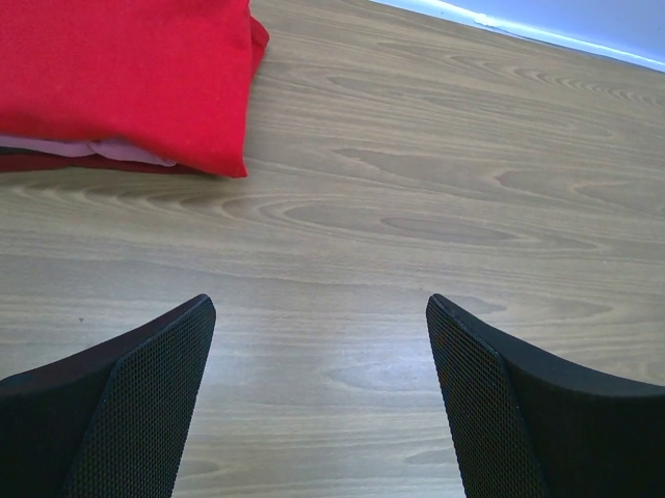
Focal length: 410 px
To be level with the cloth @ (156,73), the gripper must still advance 20.4 cm.
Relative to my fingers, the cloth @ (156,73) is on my left.
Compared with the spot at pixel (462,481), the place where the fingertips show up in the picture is higher.
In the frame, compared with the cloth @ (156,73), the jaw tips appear lower.
